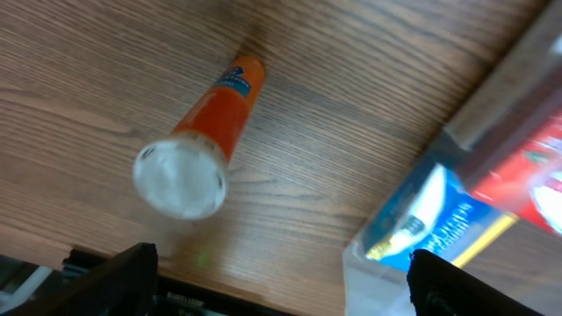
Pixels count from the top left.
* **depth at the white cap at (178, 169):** 99 millimetres
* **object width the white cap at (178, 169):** 34 millimetres
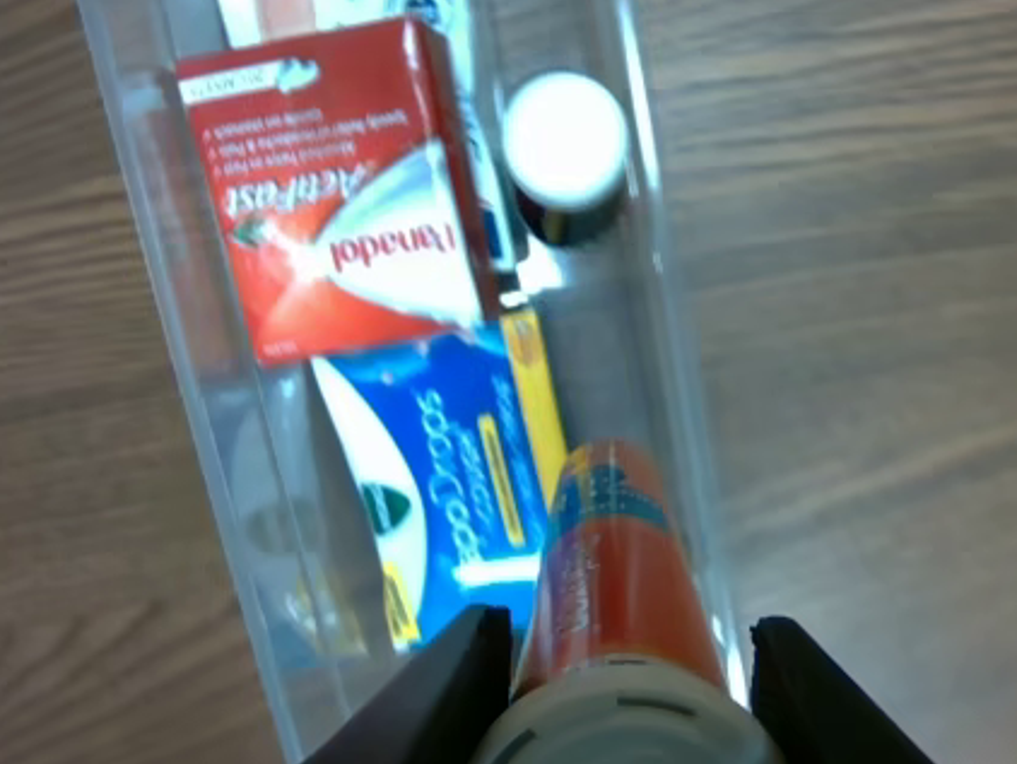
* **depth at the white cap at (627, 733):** 65 millimetres
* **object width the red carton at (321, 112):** 72 millimetres
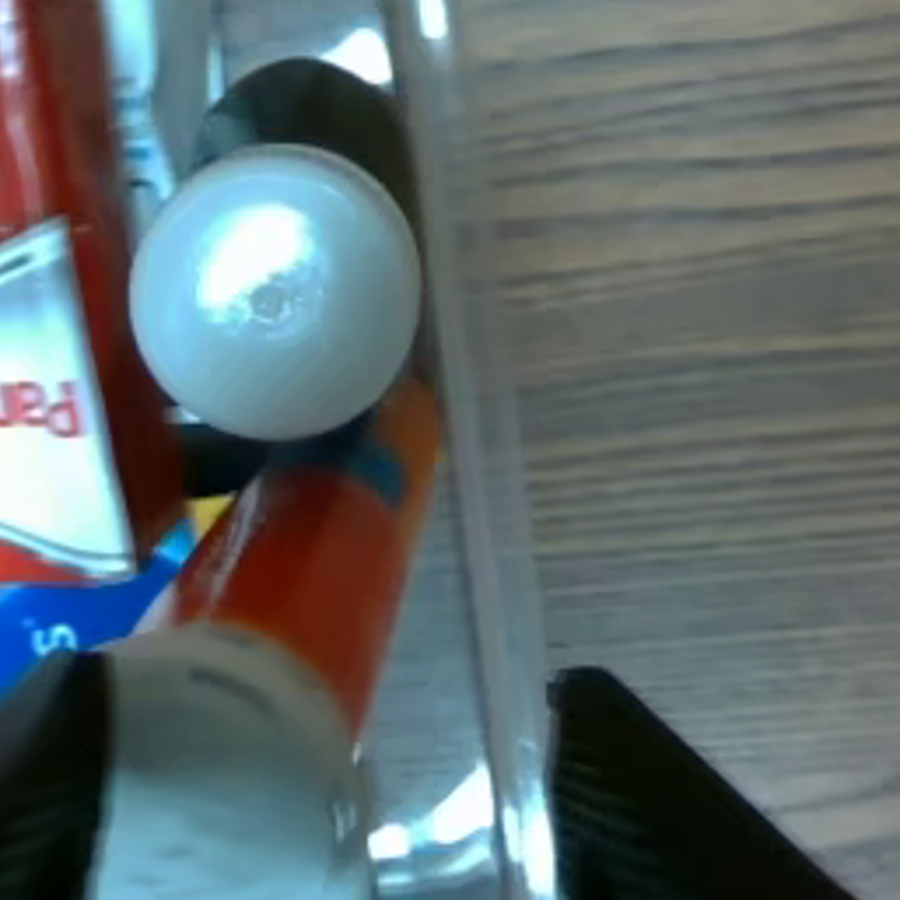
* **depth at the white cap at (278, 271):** 112 millimetres
